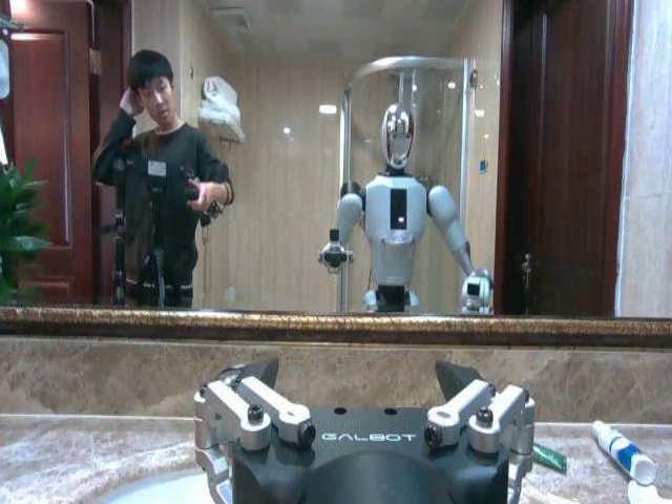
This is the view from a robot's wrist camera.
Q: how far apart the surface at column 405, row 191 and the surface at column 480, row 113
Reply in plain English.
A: Around 3.2 feet, point to point.
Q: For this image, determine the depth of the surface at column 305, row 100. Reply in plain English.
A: It's roughly 9.1 feet from the lens.
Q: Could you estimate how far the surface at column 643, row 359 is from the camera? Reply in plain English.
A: About 2.5 feet from the camera.
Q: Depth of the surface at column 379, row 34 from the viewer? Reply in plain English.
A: 8.9 feet.
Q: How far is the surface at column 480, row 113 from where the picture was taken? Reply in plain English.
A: It's about 7.0 feet away.
